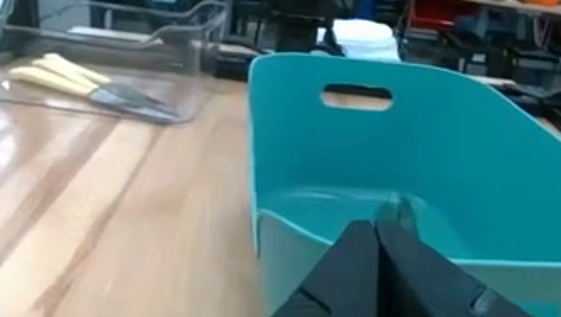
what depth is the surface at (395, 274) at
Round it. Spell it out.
Eight centimetres.
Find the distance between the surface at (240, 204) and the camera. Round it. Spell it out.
Forty-two centimetres.
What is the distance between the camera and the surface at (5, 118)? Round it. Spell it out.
Fifty-one centimetres.
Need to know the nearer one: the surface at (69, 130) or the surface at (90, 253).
The surface at (90, 253).
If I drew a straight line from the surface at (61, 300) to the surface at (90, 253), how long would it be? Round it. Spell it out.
Four centimetres.
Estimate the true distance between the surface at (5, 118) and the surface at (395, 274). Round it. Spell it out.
Fifty-one centimetres.
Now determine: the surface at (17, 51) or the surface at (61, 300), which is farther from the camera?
The surface at (17, 51).
